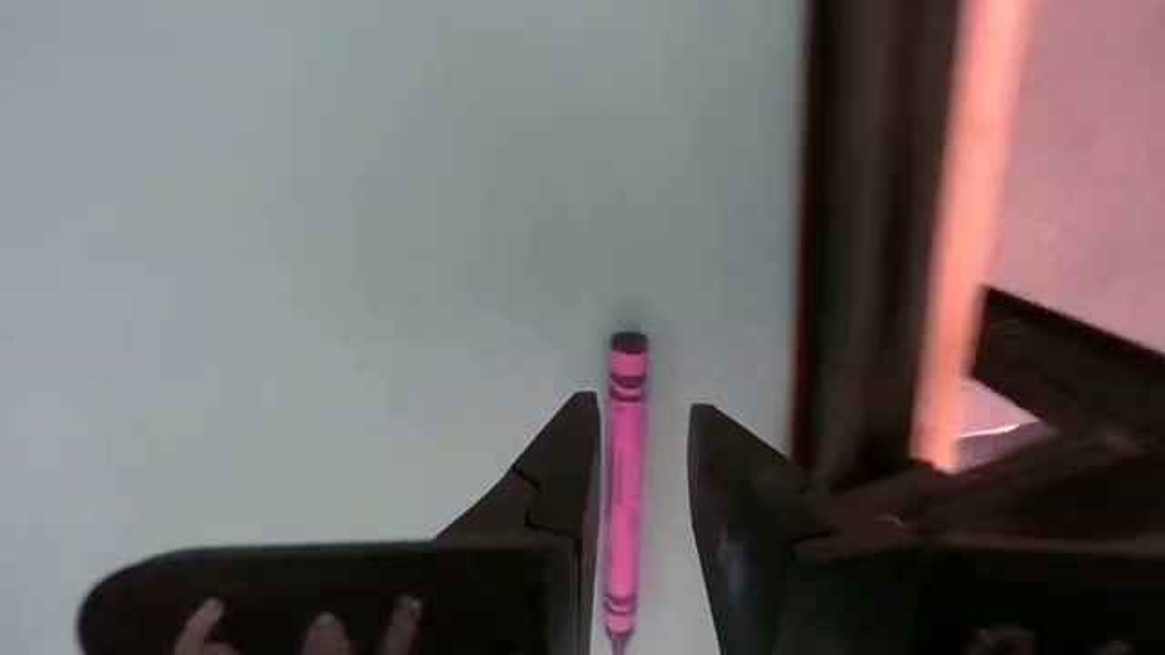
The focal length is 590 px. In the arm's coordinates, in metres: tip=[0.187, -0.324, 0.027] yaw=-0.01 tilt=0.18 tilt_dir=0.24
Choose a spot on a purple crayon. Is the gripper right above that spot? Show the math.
Purple crayon: at (628, 342)
Spot straight below the gripper: (616, 374)
Error right in the image ≈ 0.003 m
Error up in the image ≈ 0.006 m
Image right, in the arm's axes = (cos(yaw), sin(yaw)) = (cos(-0.01), sin(-0.01)) = (1.000, -0.010)
Image up, in the arm's axes = (-sin(yaw), cos(yaw)) = (0.010, 1.000)
Move = error right × image right + error up × image up = 0.003 × (1.000, -0.010) + 0.006 × (0.010, 1.000) = (0.003, 0.006) m
New position = tip + move = (0.187, -0.324) + (0.003, 0.006) = (0.190, -0.318) m
Length of the move = √(0.003² + 0.006²) = 0.007 m
Lined up (within 0.02 m)? 0.007 < 0.02, so yes
